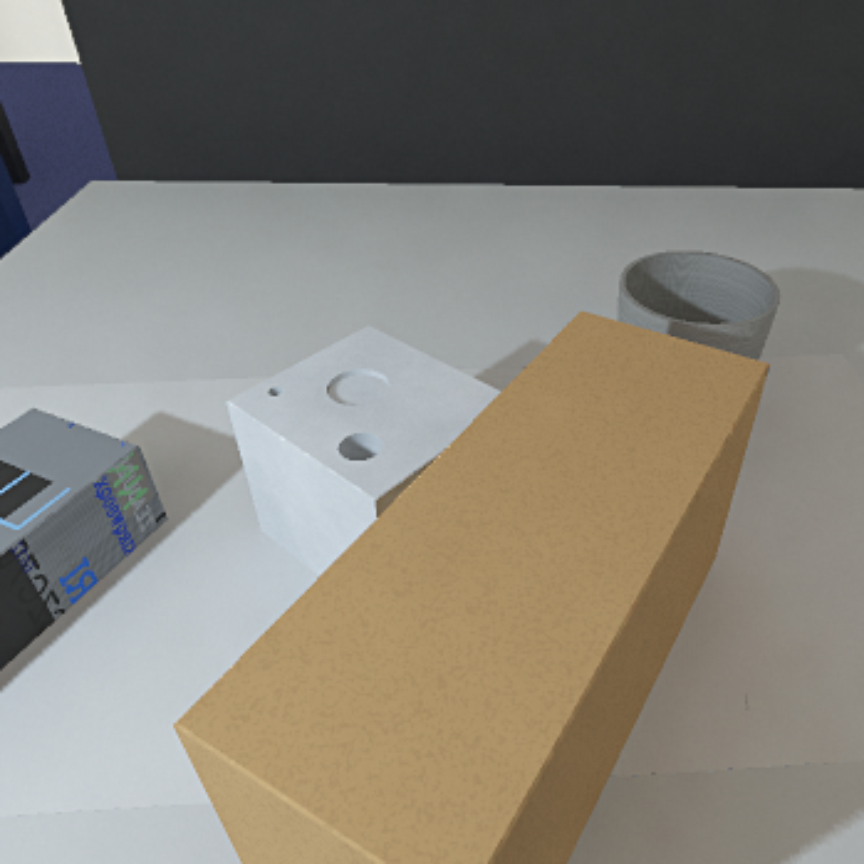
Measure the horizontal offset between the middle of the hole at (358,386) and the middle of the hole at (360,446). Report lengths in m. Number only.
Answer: 0.04
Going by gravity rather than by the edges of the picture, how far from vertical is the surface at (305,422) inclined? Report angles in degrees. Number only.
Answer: 90
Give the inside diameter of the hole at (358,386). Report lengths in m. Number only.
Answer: 0.03
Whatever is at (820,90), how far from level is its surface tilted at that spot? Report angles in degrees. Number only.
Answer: 90
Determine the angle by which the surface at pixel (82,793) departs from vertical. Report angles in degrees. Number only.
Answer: 90
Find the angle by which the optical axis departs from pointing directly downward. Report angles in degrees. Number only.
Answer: 51
